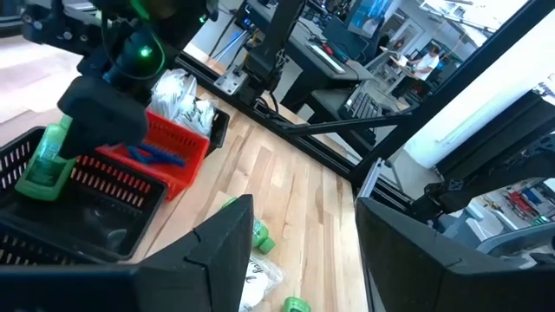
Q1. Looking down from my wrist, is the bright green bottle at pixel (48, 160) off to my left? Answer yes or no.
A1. yes

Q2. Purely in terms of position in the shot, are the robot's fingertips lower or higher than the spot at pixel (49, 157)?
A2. lower

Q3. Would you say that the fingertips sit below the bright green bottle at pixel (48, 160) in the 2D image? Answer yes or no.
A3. yes

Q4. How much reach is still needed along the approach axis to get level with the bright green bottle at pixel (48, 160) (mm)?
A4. approx. 171 mm

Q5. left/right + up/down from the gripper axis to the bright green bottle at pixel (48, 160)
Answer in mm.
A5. left by 249 mm; down by 44 mm

